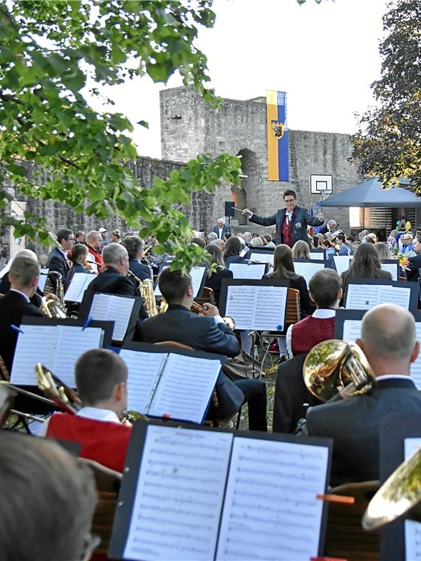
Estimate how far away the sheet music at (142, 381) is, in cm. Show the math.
Edge pixels: (142, 351), (142, 414)
True size ≈ 36.1 cm
Size in the image = 414 - 351 = 63 px
Focal length ≈ 690 px
Depth = focal length × true size / size in the image = 690 × 36.1 / 63 = 395.4 cm
